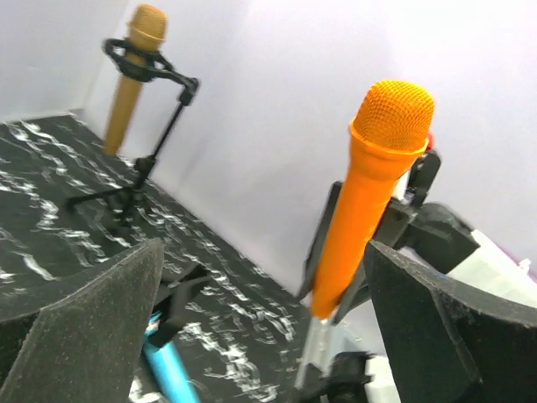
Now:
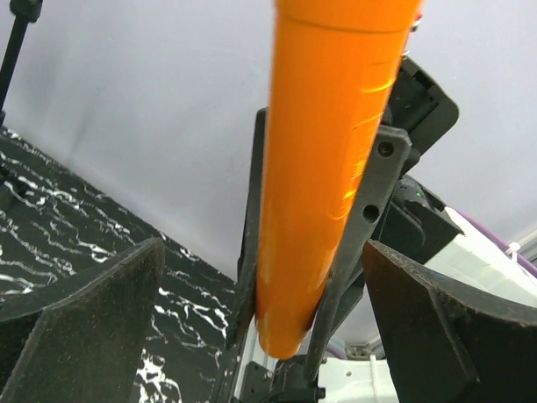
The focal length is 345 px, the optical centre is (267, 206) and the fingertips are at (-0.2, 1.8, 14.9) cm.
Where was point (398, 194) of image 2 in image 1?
[432, 217]
